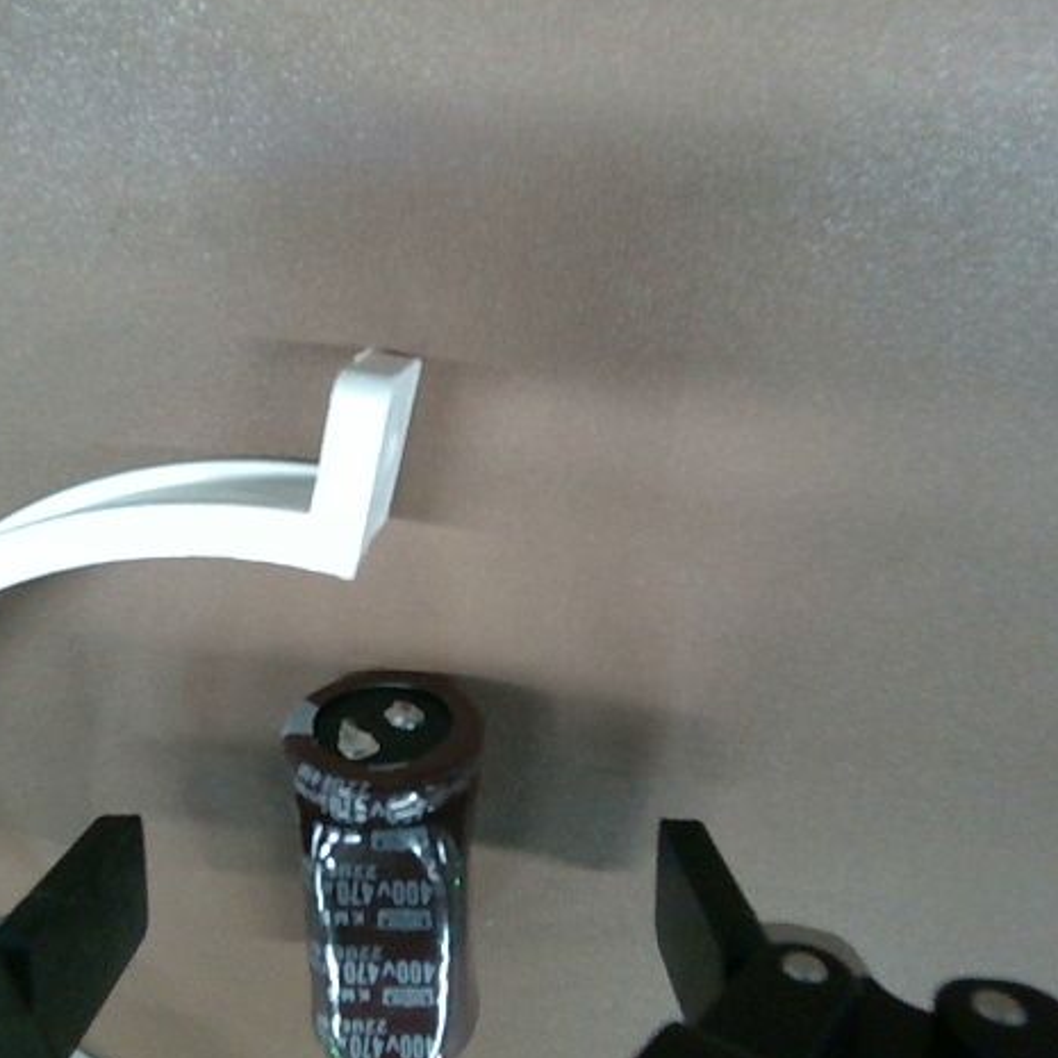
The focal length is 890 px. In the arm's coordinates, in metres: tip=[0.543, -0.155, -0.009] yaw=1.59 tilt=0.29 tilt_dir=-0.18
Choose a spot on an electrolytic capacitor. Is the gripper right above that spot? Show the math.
Electrolytic capacitor: pixel (385, 870)
Where the gripper would land: (400, 868)
Gap right in the image ≈ 0.003 m
Gap up in the image ≈ 0.027 m
Image right, in the arm's axes = (cos(yaw), sin(yaw)) = (cos(1.59), sin(1.59)) = (-0.019, 1.000)
Image up, in the arm's axes = (-sin(yaw), cos(yaw)) = (-1.000, -0.019)
Move = gap right * image right + gap up * image up = 0.003 * (-0.019, 1.000) + 0.027 * (-1.000, -0.019) = (-0.027, 0.002) m
Goal = tip + move = (0.543, -0.155) + (-0.027, 0.002) = (0.516, -0.153) m
Length of the move = sqrt((-0.027)^2 + 0.002^2) = 0.027 m
Lined up (within 0.02 m)? 0.027 >= 0.02, so no
